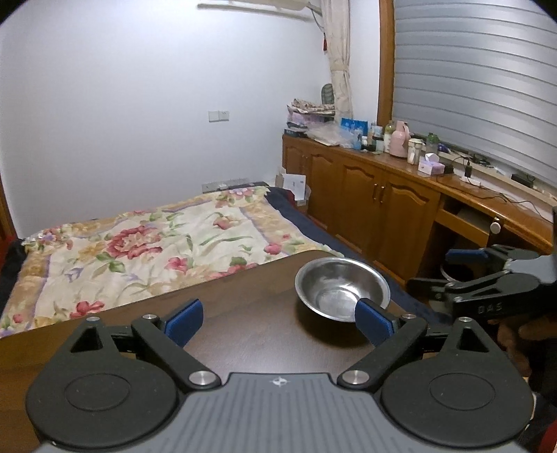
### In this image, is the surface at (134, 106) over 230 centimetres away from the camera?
no

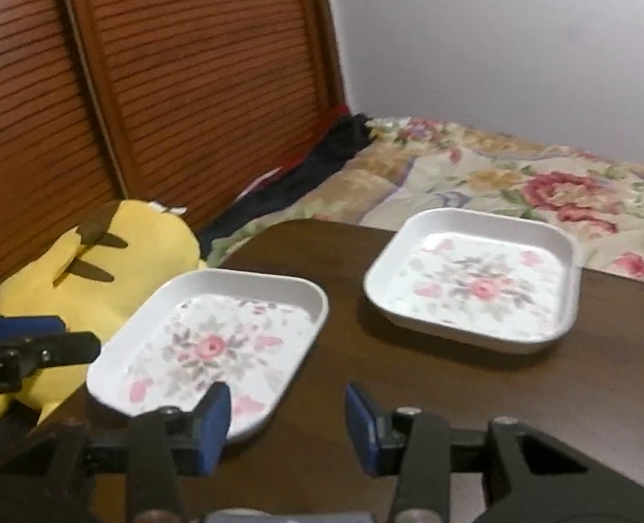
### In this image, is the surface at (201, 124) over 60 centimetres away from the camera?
yes

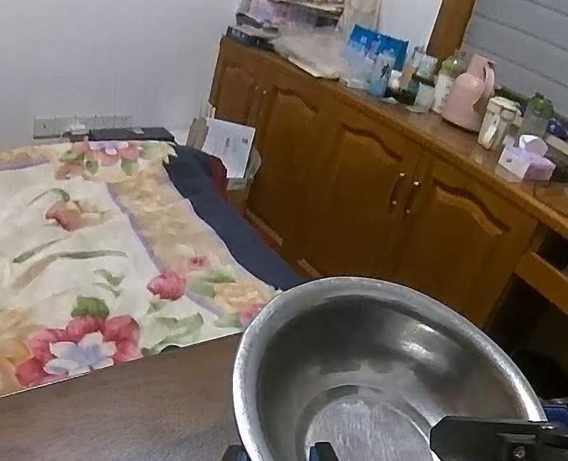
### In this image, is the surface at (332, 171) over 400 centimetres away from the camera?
no

